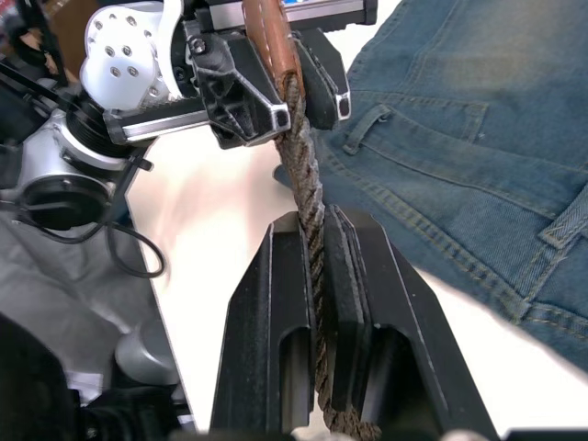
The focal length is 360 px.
Operator: Who is nearer to the camera, the braided belt located at <301, 184> or the spot at pixel <17, 154>? Return JSON.
Robot: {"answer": "braided belt located at <301, 184>"}
Operator: Compare the spot at pixel <413, 19> with the spot at pixel <480, 164>: which one is closer to the camera? Return JSON.
Robot: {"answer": "spot at pixel <480, 164>"}
Operator: Please estimate how far the braided belt located at <301, 184> lies from the spot at pixel <521, 84>. (Unit: millimetres) Return JSON.
Robot: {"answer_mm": 268}
Operator: Depth reading at the spot at pixel <338, 428>? (Unit: millimetres) Return JSON.
Robot: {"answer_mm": 78}
Operator: Estimate the distance that separates the spot at pixel <294, 153> and the spot at pixel <413, 19>. (Unit: millimetres) Return JSON.
Robot: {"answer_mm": 351}
